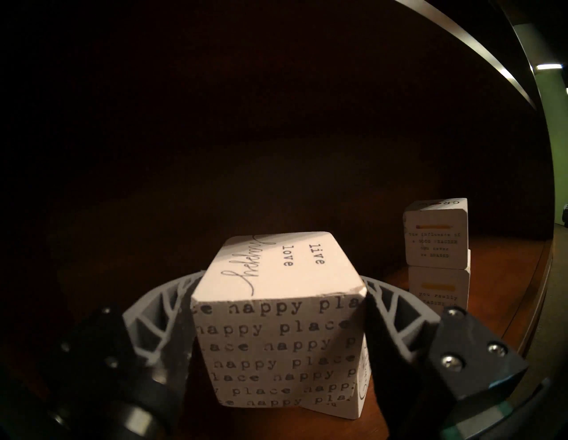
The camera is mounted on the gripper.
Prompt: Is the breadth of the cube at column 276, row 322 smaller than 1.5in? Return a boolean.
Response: False

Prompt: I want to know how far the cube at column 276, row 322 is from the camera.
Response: 3.4in.

